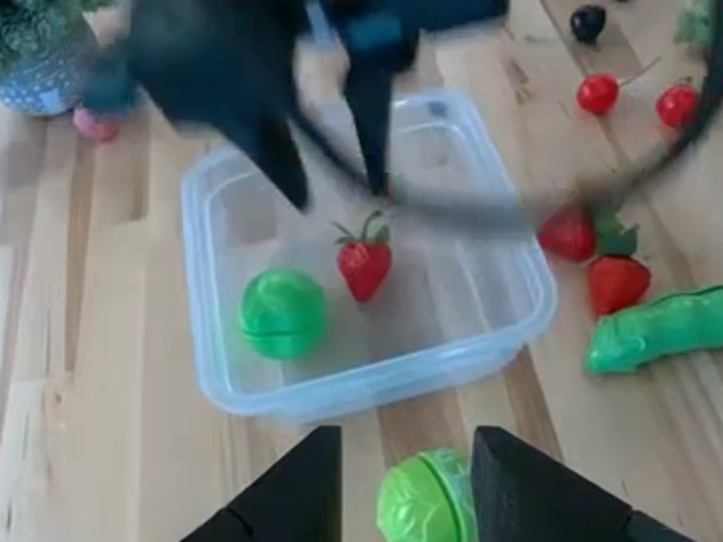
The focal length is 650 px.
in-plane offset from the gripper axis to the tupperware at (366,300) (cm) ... left 0.8, then down 4.9
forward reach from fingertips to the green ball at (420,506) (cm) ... 15.3
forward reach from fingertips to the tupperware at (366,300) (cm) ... 27.5
